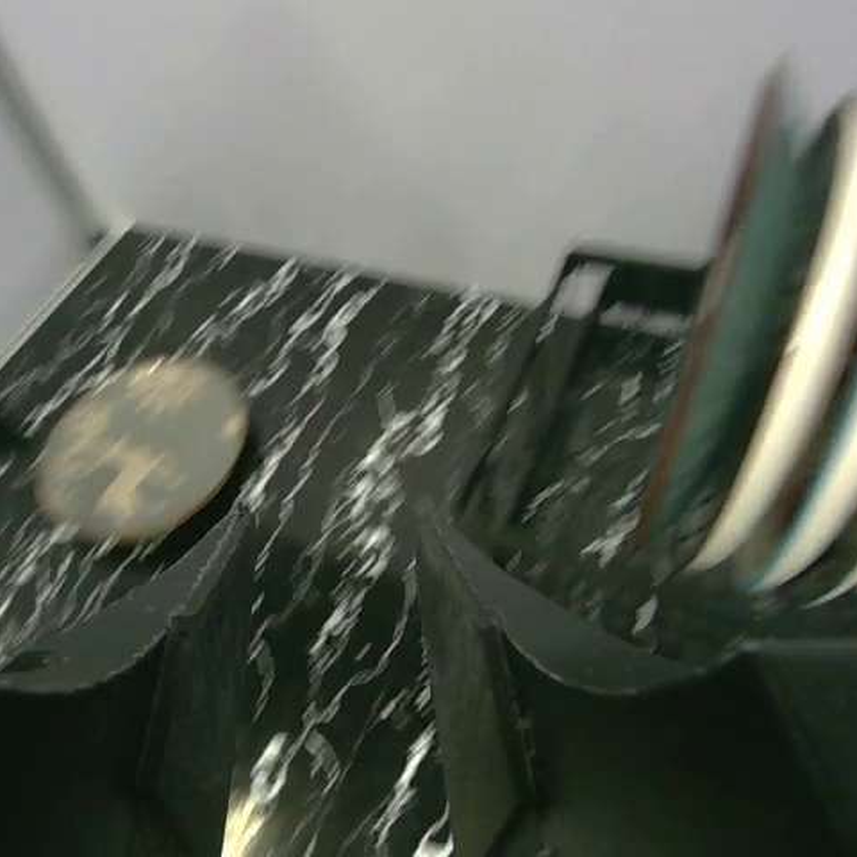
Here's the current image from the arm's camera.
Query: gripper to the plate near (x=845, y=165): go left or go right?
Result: Right.
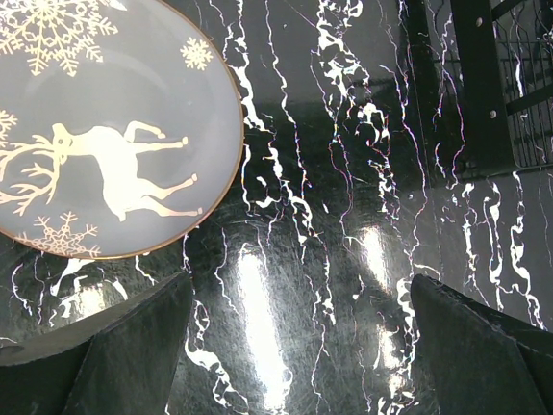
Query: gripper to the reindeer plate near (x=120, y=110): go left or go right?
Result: Left.
